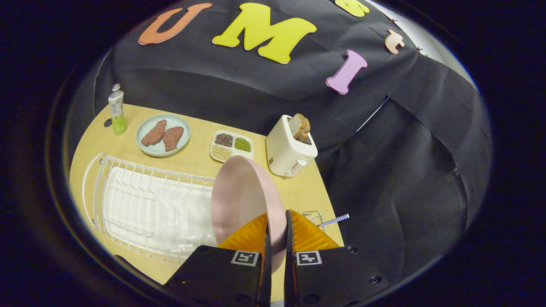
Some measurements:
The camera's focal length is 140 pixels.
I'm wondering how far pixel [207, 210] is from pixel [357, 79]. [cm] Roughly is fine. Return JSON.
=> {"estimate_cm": 94}
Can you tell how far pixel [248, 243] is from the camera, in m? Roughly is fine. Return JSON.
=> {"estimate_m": 0.08}
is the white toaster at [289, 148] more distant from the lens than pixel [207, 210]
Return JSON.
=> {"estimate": true}
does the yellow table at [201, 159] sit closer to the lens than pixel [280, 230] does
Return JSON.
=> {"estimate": false}
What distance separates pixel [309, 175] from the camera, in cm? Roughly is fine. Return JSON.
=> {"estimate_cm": 66}
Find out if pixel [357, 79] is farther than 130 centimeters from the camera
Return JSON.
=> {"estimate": false}
